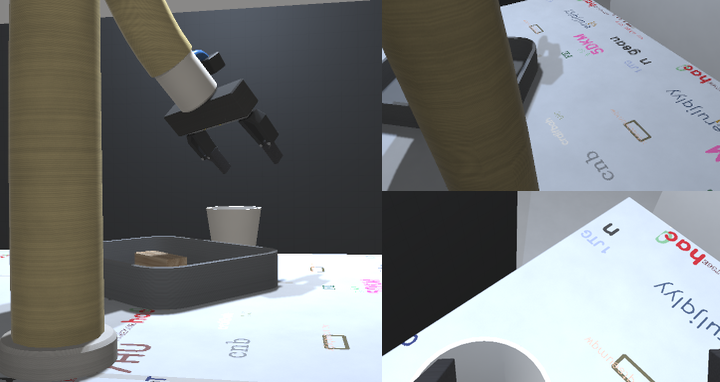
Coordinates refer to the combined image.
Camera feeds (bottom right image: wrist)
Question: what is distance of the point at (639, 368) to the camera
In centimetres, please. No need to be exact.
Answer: 31

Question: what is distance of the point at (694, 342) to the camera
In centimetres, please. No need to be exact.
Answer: 33

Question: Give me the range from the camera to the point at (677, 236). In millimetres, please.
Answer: 409

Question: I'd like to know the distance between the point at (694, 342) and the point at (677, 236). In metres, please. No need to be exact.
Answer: 0.14

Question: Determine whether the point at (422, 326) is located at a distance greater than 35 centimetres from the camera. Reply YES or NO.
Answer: YES

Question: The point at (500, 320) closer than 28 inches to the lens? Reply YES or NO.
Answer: YES

